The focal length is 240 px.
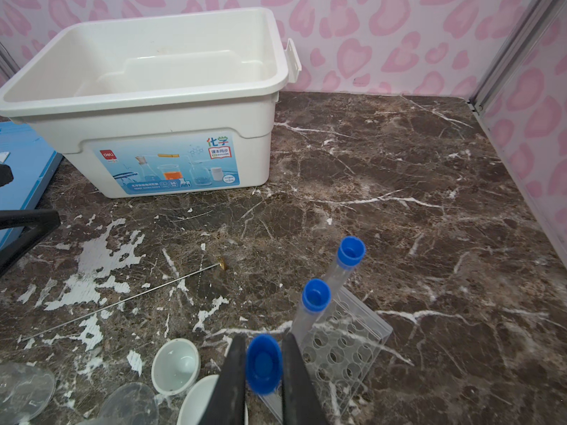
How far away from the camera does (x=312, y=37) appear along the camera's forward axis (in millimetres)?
519

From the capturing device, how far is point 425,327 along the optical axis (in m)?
0.29

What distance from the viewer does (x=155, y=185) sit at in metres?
0.35

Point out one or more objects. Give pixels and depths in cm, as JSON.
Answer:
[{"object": "blue-capped test tube", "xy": [264, 367], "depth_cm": 7.5}]

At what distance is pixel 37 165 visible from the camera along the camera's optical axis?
15.86 inches

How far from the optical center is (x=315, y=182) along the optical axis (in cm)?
40.5

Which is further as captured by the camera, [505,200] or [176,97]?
[505,200]

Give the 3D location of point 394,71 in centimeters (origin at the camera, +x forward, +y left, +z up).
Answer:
(56.2, -24.7, 29.7)

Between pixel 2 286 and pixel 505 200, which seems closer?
pixel 2 286

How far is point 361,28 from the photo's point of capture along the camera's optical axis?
0.50m

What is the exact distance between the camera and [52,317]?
0.27 metres

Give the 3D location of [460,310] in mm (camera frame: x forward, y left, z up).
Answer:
(300, -206, -108)

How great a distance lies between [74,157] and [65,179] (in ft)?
0.52

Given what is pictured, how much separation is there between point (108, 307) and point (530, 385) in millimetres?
466

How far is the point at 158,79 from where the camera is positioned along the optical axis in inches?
16.17

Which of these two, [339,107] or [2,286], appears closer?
[2,286]

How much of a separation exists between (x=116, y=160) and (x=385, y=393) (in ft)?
1.33

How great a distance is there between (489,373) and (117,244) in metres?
0.47
